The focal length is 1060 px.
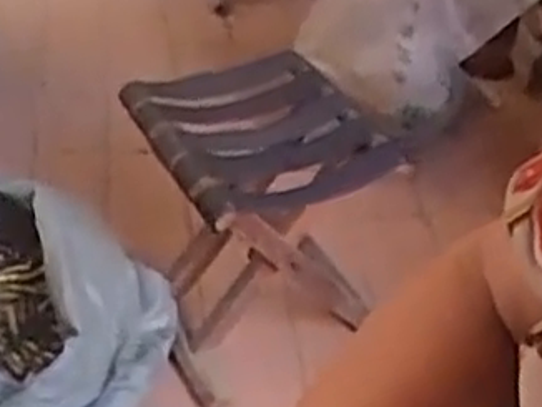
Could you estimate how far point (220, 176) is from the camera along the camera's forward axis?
1149 mm

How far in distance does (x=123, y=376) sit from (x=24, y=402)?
0.158 m

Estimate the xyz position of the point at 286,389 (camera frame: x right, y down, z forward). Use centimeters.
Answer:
(2.0, 23.4, 133.2)

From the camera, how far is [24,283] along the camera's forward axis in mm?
1257

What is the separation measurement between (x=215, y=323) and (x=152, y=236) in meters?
0.309

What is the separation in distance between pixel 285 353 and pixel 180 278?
164 mm

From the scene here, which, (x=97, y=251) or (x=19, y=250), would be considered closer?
(x=97, y=251)

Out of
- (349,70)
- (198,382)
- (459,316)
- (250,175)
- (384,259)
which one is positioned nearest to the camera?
(459,316)

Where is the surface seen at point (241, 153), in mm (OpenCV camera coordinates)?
(-33, -56, 1198)

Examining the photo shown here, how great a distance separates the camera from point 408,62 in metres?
1.527

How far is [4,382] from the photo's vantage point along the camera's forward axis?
115.5cm

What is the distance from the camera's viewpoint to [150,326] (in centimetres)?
129.3

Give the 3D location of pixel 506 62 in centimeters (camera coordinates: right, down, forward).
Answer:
(41.9, -25.2, 188.8)

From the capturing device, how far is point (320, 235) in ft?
4.670

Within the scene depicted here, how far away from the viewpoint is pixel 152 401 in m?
1.218

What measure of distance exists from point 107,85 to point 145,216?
28.9cm

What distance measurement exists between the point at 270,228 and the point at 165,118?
17.4cm

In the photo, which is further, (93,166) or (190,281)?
(93,166)

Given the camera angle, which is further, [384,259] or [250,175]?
[384,259]

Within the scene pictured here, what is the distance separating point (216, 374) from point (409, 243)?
1.071 feet

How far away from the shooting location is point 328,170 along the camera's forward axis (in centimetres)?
118.7

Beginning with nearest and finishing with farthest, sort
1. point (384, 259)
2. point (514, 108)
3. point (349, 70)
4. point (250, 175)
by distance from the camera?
point (250, 175) < point (384, 259) < point (349, 70) < point (514, 108)

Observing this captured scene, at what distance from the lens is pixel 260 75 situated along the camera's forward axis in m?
1.376
